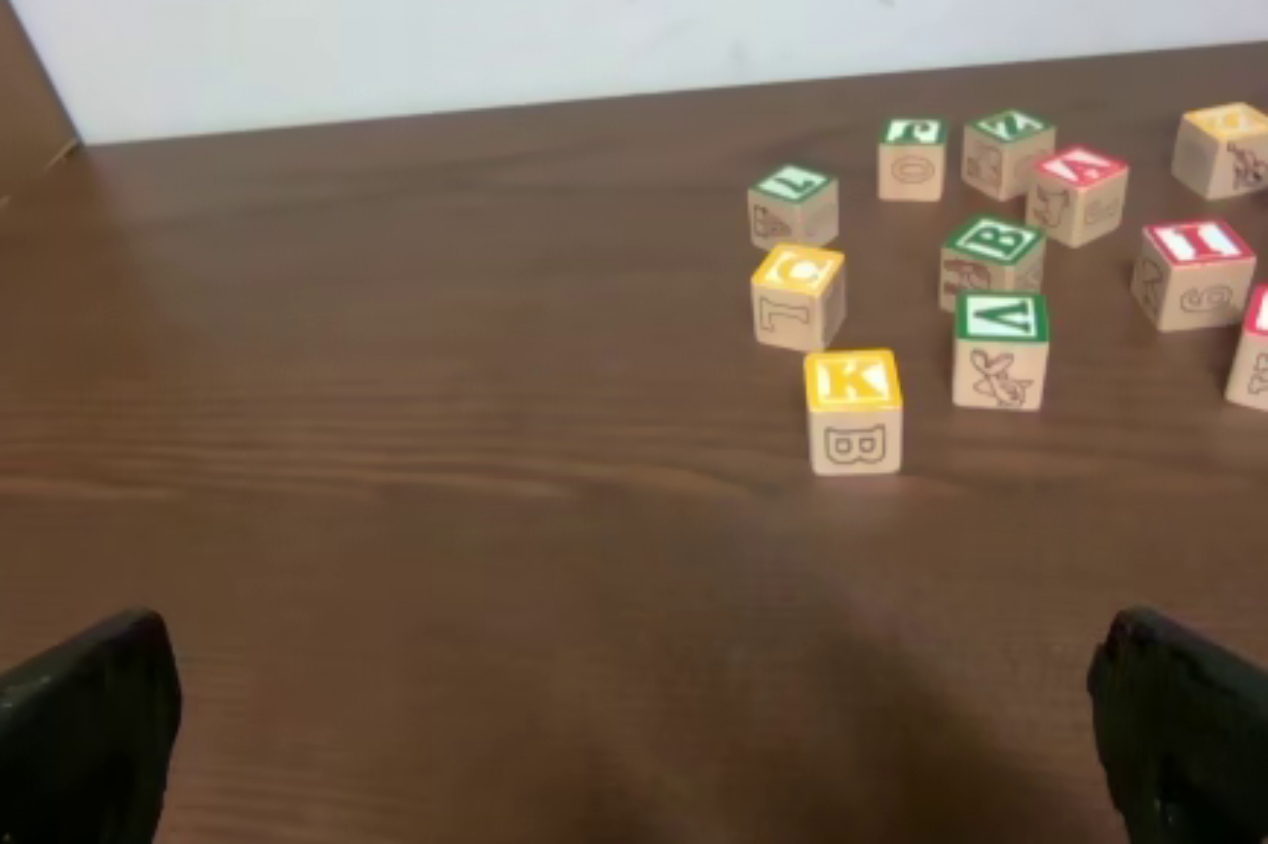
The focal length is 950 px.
How wide must the gripper open to fit around the cube?
About 4.0cm across.
What's the range from the camera to the cube?
About 39.3cm from the camera.
